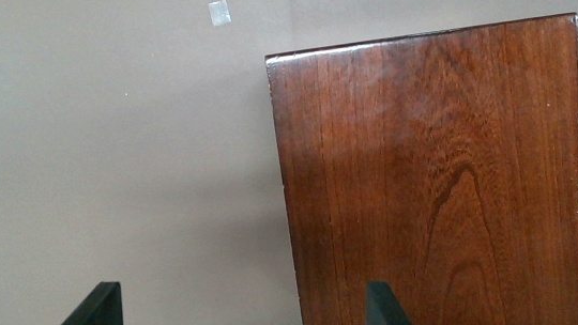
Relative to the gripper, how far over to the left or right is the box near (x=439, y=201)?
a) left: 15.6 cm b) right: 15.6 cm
b) right: 15.6 cm
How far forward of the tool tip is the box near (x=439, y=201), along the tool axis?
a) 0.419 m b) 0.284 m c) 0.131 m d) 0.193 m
d) 0.193 m
